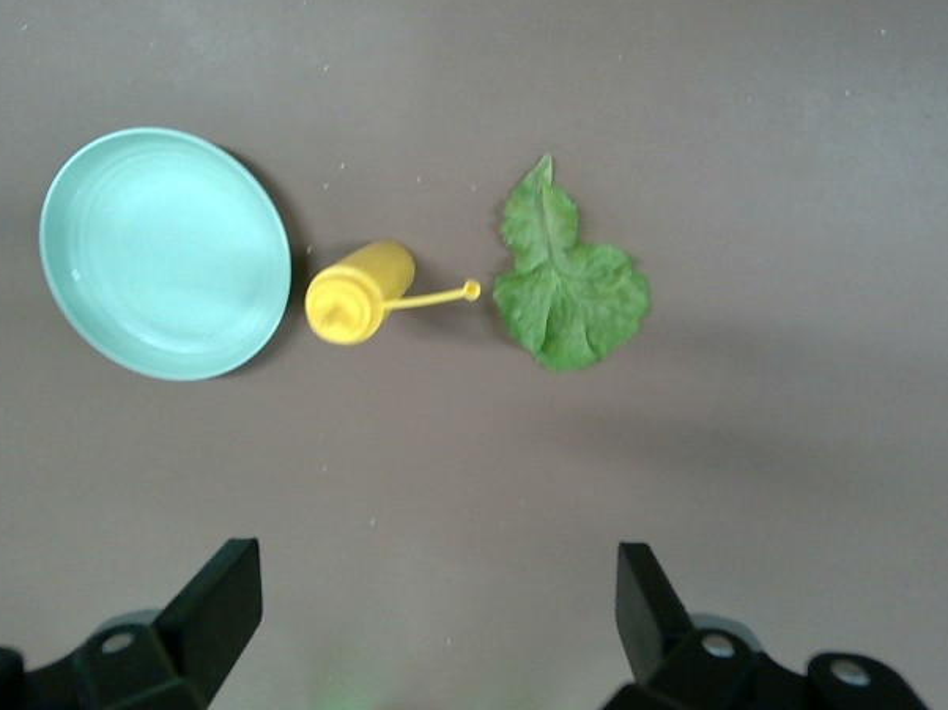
The up/down move of the end effector in its own frame that lines it up with the yellow bottle is 58 millimeters up.
The gripper-frame move from the fingertips to the mint-green plate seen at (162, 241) is 247 millimeters left, 97 millimeters up and 343 millimeters forward.
For the fingertips to be even with the yellow bottle, the arm must advance 193 millimeters.
Relative to the gripper, the yellow bottle is on the left.
